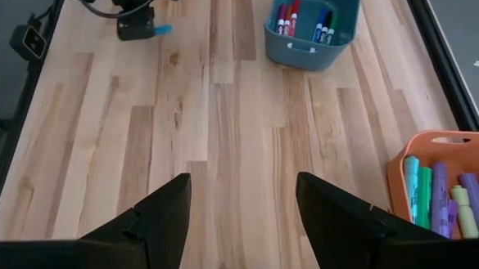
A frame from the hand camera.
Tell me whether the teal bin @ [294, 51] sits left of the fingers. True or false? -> False.
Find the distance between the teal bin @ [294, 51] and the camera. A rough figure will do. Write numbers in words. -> Four hundred thirty-two millimetres.
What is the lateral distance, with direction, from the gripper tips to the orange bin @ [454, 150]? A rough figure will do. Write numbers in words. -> Three hundred fourteen millimetres right.
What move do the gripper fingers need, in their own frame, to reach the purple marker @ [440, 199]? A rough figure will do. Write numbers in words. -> Two hundred eighty-nine millimetres right, one hundred fifty-one millimetres down, two hundred thirteen millimetres forward.
